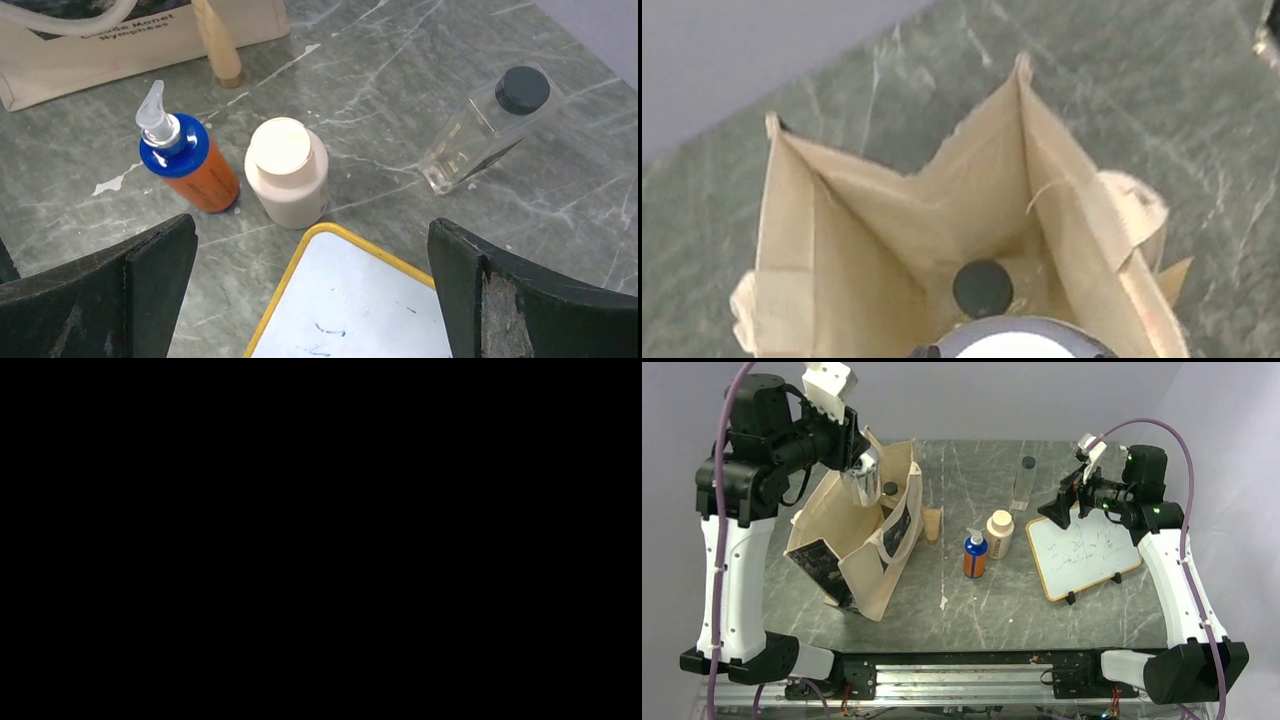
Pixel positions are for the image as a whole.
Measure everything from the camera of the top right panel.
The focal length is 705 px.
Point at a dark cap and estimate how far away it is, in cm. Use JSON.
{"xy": [985, 287], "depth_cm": 41.6}
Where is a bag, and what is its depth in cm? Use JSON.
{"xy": [816, 306], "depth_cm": 33.1}
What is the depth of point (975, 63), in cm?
67.6
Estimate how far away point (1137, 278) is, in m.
0.307
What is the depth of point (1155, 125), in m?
0.640
